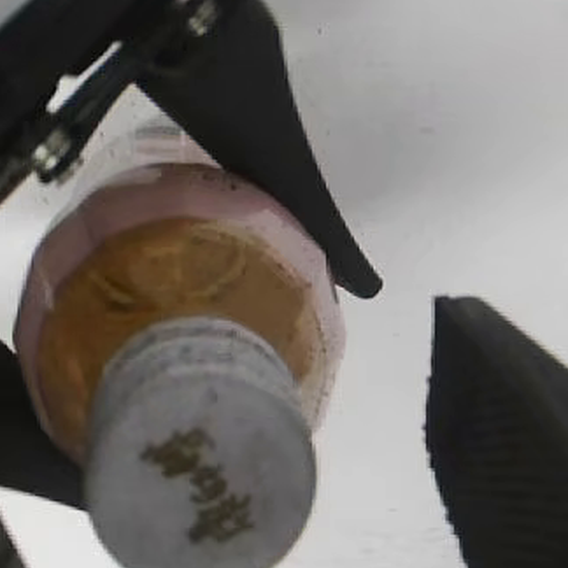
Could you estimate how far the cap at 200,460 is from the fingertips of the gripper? 0.019 meters
